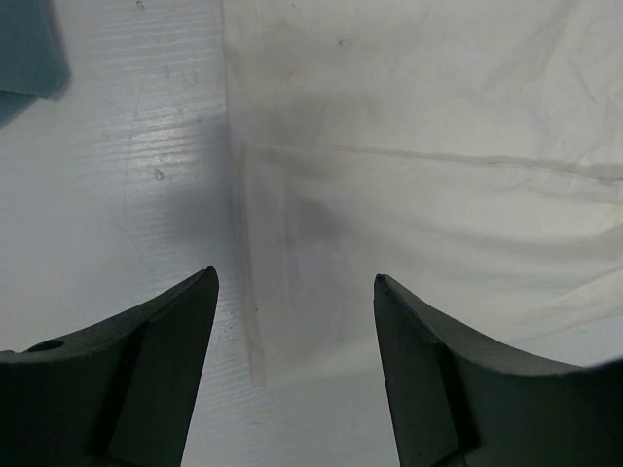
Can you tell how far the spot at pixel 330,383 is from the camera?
0.254m
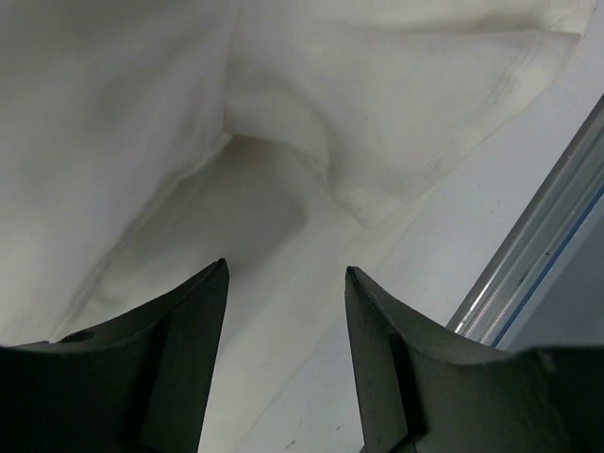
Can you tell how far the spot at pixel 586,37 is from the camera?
0.213m
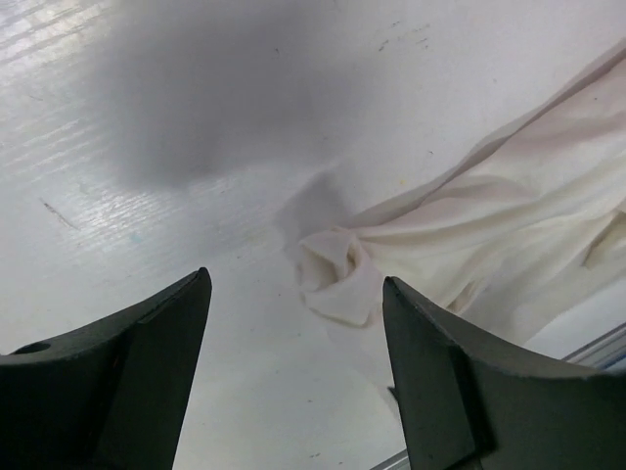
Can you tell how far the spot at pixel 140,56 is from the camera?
0.143m
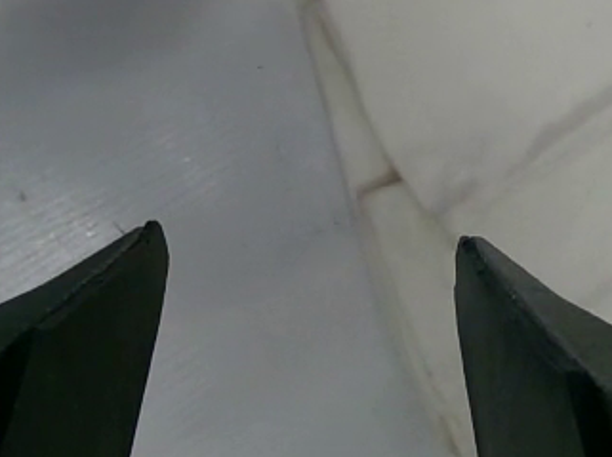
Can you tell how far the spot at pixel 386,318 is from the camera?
0.321m
